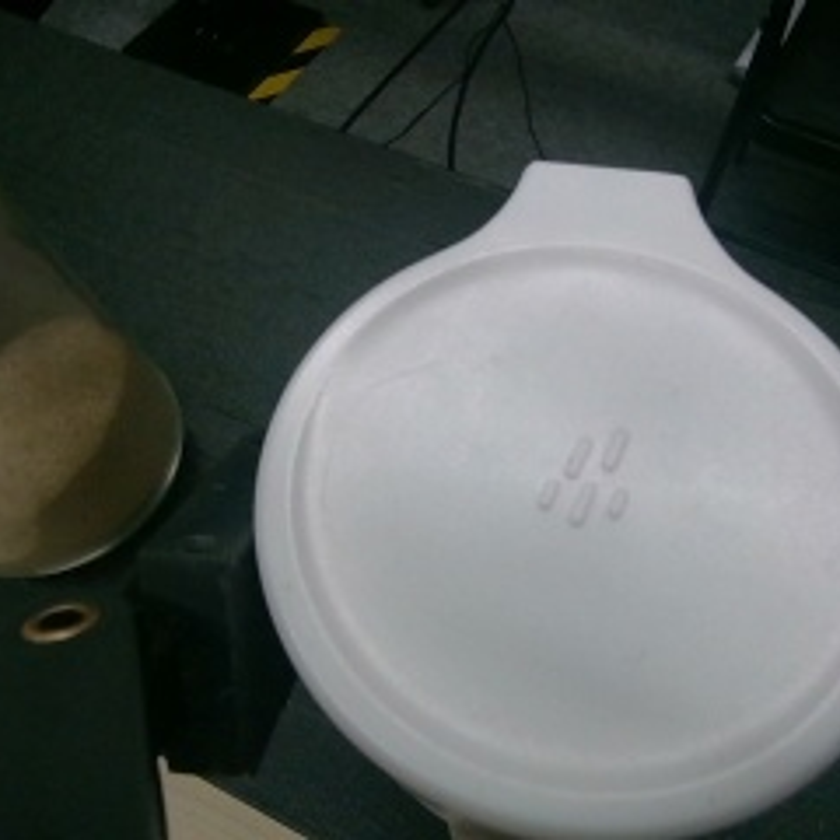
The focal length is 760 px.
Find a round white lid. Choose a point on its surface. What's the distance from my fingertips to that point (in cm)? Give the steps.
Where the fingertips would meet: at (545, 464), depth ~ 11.2 cm
Round white lid: at (586, 519), depth ~ 7.8 cm
Forward = object depth - fingertip depth = 7.8 - 11.2 = -3.4 cm
Right of the fingertips ~ 0.2 cm
Down from the fingertips ~ 0.4 cm
Total distance = sqrt(forward**2 + right**2 + down**2) = sqrt((-3.4)**2 + 0.2**2 + 0.4**2) = 3.4 cm
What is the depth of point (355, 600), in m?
0.076
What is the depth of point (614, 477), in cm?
8.1
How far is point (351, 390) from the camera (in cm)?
8.6
